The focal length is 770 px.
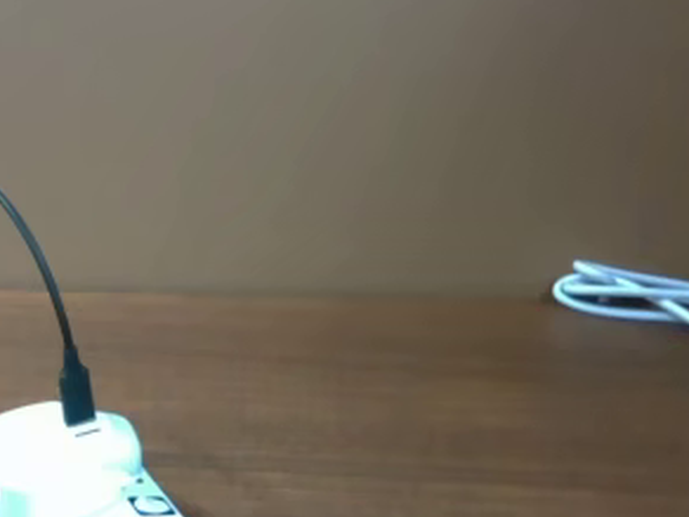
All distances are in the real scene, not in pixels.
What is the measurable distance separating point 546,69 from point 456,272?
0.554 feet

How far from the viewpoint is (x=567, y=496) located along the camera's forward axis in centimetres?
42.5

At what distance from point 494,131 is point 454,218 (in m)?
0.07

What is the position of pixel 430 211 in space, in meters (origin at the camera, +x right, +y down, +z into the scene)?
(0.065, -0.036, 0.637)

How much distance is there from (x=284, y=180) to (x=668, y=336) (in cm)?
31.9

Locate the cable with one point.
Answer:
(34, 246)

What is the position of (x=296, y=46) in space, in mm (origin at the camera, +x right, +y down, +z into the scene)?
(-37, -152, 568)

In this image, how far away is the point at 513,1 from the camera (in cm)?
58.4

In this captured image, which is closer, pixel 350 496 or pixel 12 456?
pixel 12 456

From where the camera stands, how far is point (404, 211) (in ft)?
2.08

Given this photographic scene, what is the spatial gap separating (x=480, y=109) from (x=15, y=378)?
0.39 m

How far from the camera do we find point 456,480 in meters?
0.43

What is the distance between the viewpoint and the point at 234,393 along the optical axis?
482 millimetres

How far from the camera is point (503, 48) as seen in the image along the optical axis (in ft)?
1.96

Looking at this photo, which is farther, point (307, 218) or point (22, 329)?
point (307, 218)

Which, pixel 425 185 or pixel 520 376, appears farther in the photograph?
pixel 425 185

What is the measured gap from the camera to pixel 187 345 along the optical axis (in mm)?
537

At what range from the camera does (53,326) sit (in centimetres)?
54.1
